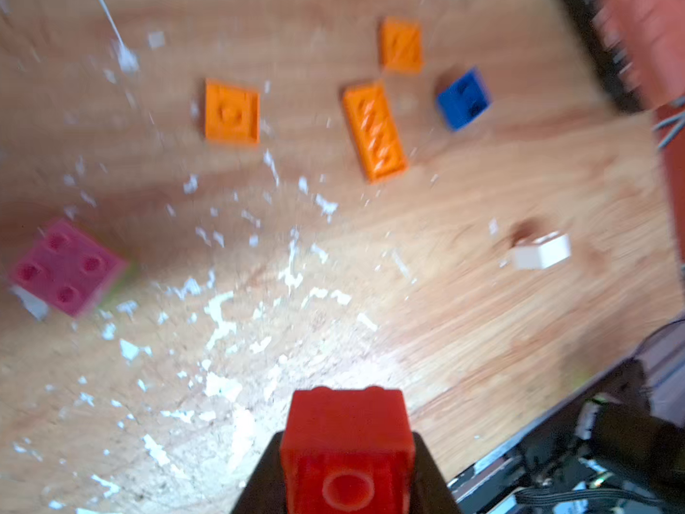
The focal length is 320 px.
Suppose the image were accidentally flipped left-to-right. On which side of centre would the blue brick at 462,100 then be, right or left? left
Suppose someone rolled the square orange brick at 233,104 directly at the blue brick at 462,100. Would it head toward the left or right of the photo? right
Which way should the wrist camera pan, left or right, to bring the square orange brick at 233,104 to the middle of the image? left
